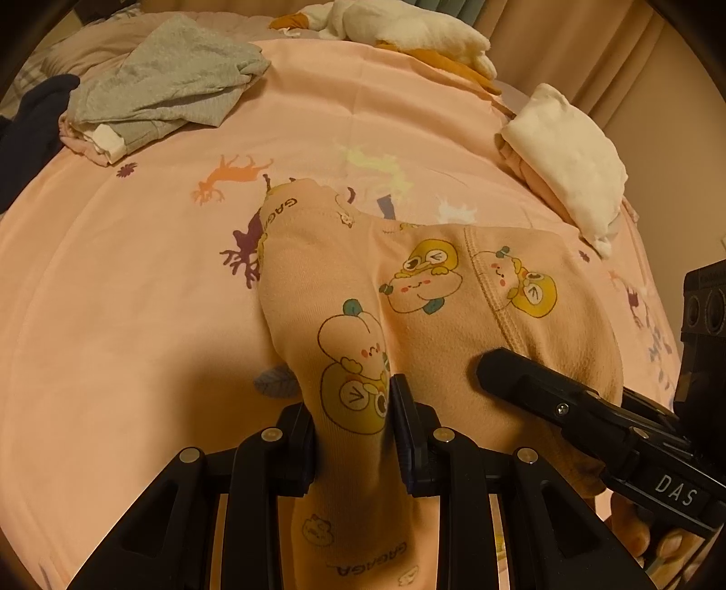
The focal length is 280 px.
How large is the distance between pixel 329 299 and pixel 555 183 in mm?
422

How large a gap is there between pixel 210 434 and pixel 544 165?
1.588 feet

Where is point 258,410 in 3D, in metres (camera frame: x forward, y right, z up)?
(0.123, -0.051, -0.048)

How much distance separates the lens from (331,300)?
0.314ft

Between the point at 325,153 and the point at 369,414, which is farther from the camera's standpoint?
the point at 325,153

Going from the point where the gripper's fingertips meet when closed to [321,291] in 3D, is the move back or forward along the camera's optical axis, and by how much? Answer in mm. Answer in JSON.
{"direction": "back", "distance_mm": 33}

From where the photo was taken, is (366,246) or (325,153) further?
(325,153)

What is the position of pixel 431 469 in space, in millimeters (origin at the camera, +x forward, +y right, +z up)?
(68, 19, -44)

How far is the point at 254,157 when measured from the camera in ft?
0.71

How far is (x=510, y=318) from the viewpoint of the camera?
10.4cm

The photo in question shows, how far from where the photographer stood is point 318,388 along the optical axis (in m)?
0.09

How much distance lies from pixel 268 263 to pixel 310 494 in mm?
89

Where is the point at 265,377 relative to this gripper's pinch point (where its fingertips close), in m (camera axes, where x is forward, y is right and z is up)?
(0.002, -0.049, 0.001)

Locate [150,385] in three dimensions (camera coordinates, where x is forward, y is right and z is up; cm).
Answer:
(10.9, -10.8, -3.8)

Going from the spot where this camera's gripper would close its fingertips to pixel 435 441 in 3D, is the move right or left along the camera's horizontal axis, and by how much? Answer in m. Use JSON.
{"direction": "right", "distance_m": 0.021}

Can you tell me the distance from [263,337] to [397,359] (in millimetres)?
71

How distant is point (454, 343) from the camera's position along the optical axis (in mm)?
112

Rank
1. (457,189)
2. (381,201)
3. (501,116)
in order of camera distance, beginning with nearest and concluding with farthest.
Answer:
(381,201)
(457,189)
(501,116)

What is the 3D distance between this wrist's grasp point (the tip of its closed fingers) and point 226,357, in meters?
0.07

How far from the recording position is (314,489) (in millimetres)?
79

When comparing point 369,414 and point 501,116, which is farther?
point 501,116

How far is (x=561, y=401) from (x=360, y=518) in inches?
3.09

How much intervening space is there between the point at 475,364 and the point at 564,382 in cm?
3.9

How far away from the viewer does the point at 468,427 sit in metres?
0.11

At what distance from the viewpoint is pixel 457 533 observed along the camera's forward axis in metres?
0.04

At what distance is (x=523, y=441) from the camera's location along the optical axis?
0.10 metres

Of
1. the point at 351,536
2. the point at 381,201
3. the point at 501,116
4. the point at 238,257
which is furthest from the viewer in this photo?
the point at 501,116
